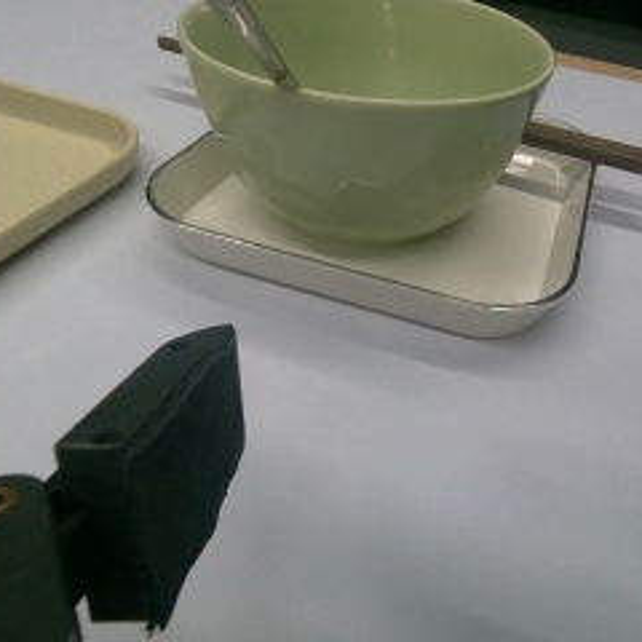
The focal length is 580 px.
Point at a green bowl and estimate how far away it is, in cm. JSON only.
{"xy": [373, 151], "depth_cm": 15.9}
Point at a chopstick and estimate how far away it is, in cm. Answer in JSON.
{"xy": [605, 153], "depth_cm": 24.2}
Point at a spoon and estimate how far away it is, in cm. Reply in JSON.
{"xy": [276, 70], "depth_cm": 14.5}
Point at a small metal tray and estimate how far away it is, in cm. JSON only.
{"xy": [472, 279], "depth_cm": 20.7}
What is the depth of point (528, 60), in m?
0.206
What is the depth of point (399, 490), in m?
0.146
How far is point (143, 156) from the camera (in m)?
0.252
